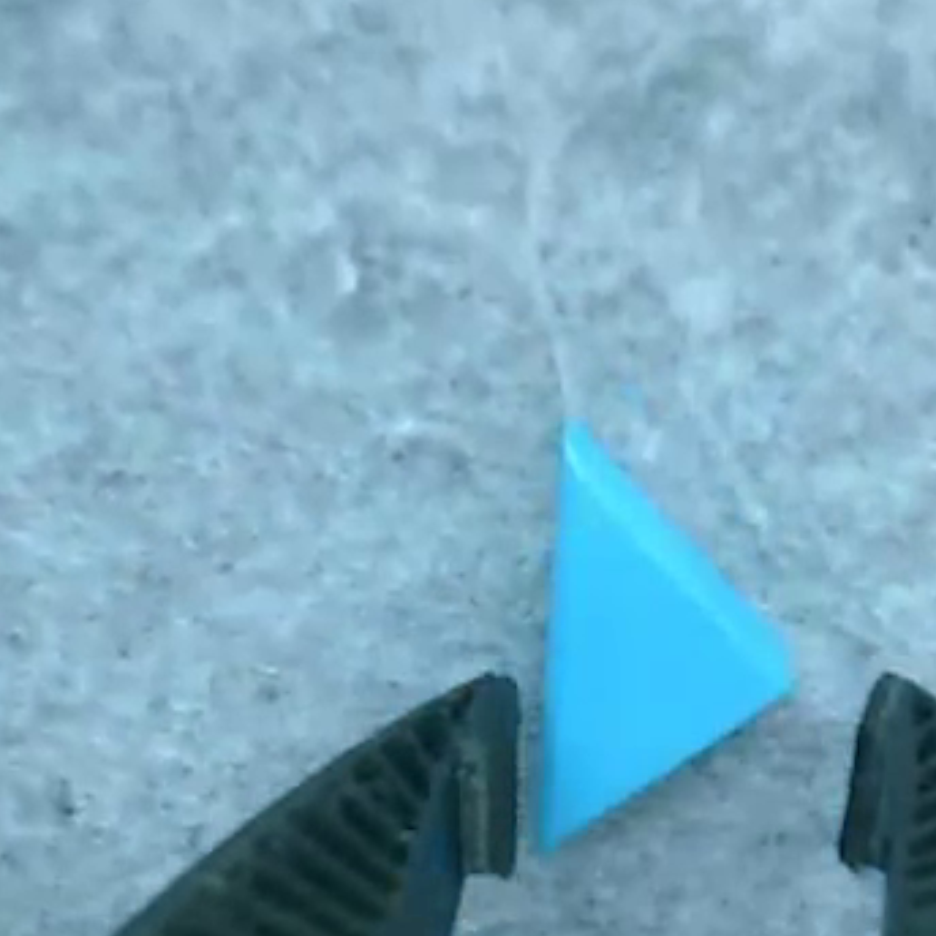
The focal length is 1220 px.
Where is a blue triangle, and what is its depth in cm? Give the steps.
Location: (665, 659)
Edge pixels: (547, 634), (784, 649)
Apparent size = sqrt((784 - 547)^2 + (649 - 634)^2) = 237 px
Physical size ≈ 2.4 cm
Distance = focal length * physical size / apparent size = 1220 * 2.4 / 237 = 12.4 cm
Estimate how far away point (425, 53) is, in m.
0.107
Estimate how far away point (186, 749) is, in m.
0.137
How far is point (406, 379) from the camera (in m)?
0.119
